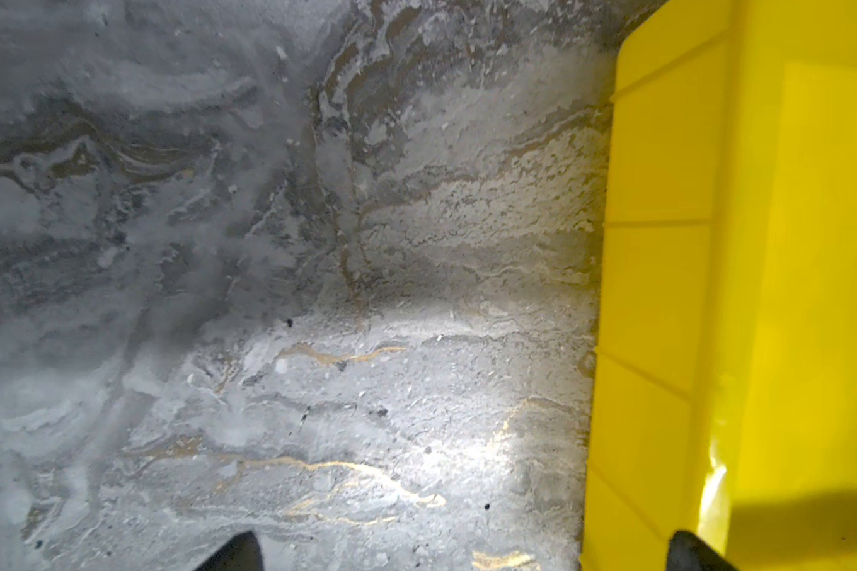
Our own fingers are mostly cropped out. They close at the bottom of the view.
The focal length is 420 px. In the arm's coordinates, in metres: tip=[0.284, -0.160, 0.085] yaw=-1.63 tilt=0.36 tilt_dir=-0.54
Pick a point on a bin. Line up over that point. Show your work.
Bin: at (837, 413)
Spot straight below the gripper: (431, 426)
Error right in the image ≈ 0.197 m
Error up in the image ≈ -0.008 m (measured parallel to the ground, though from here the point appears above the landing spot)
Image right, in the arm's axes = (cos(yaw), sin(yaw)) = (cos(-1.63), sin(-1.63)) = (-0.059, -0.998)
Image up, in the arm's axes = (-sin(yaw), cos(yaw)) = (0.998, -0.059)
Move = error right · image right + error up · image up = 0.197 · (-0.059, -0.998) + (-0.008) · (0.998, -0.059) = (-0.020, -0.196) m
Target = tip + move = (0.284, -0.160) + (-0.020, -0.196) = (0.264, -0.356) m
Length of the move = √((-0.020)² + (-0.196)²) = 0.197 m
Lined up already (within 0.02 m)? 0.197 ≥ 0.02, so no
